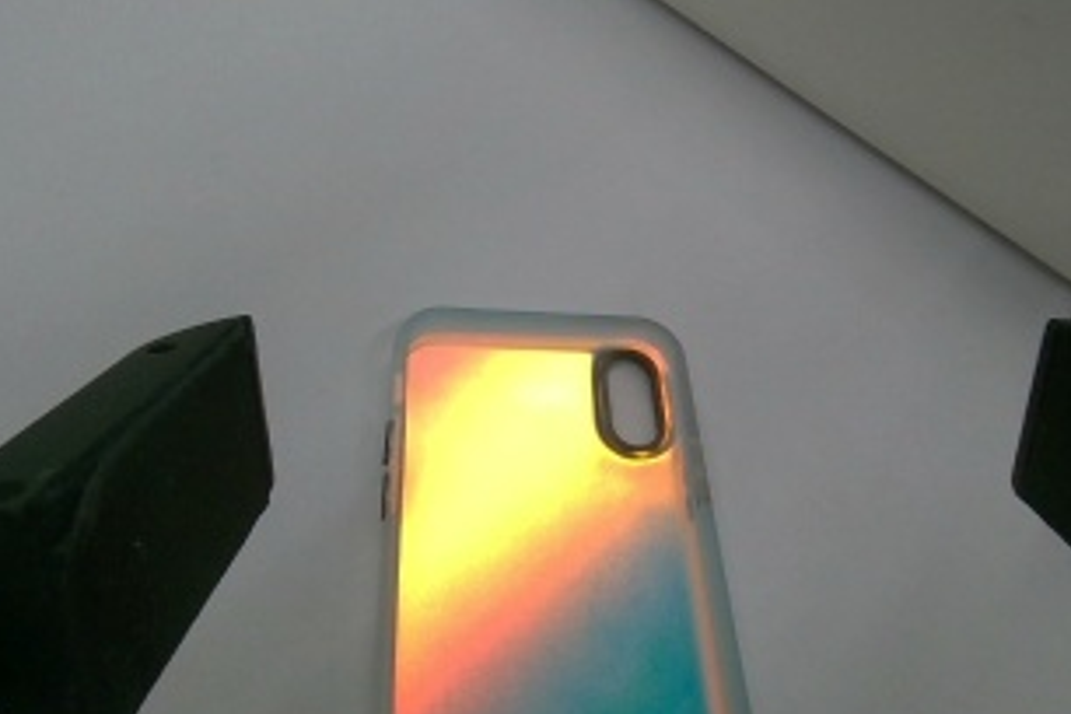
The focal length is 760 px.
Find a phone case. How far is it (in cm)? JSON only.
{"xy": [558, 607], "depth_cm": 16.5}
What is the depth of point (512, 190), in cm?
23.5
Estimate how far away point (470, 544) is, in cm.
16.9
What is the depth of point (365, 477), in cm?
17.3
